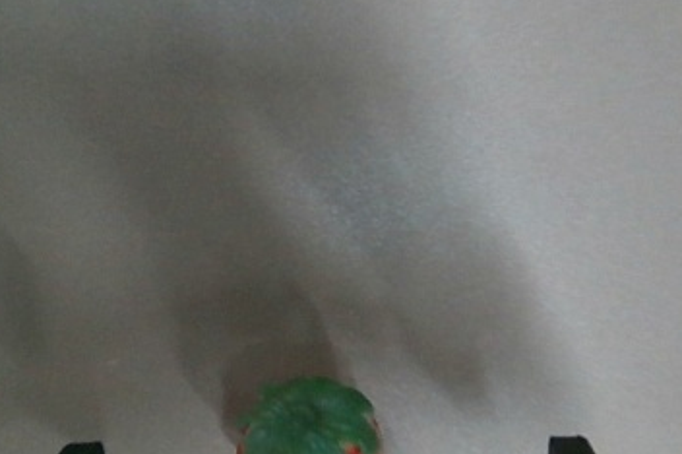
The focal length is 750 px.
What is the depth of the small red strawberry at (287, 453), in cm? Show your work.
Physical span ≈ 3.0 cm
Edge pixels: (237, 453), (380, 453)
Apparent span = 380 - 237 = 143 px
Depth = focal length × physical span / apparent span = 750 × 3.0 / 143 = 15.7 cm
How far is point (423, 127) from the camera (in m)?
0.17
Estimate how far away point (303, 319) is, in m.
0.17
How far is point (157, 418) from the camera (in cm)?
17.1
